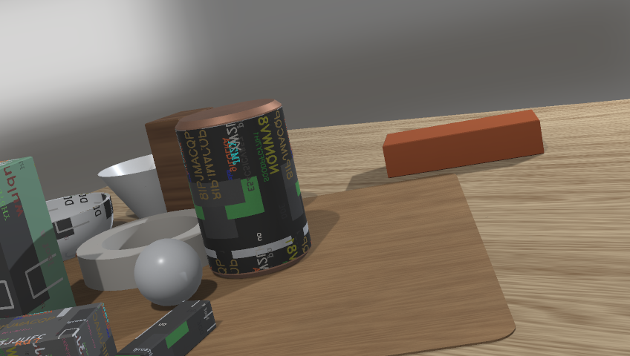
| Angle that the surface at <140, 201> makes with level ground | 62° |
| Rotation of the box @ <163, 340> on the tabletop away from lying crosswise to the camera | 67° |
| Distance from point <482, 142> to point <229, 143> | 286 millimetres |
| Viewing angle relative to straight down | 78° |
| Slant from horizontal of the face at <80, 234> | 76° |
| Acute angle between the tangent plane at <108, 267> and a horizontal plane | 90° |
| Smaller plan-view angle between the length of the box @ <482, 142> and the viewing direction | 78° |
